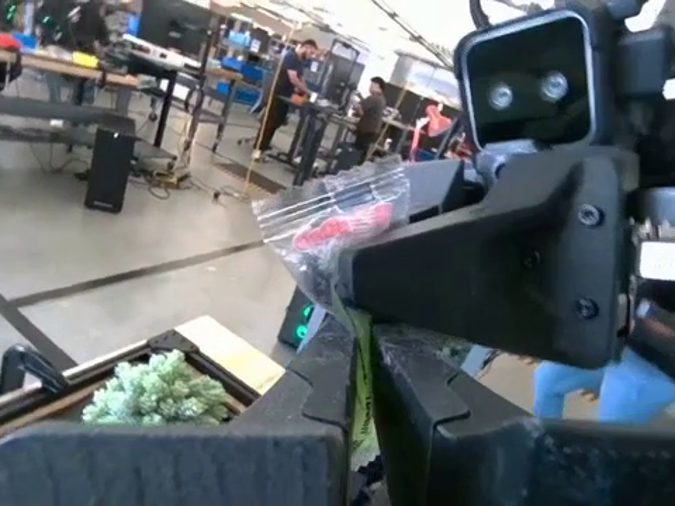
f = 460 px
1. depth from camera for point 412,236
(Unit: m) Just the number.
0.11
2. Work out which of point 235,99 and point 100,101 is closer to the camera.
point 100,101
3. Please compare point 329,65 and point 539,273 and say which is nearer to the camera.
point 539,273
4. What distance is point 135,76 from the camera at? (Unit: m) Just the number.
3.89
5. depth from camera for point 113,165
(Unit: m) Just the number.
3.14
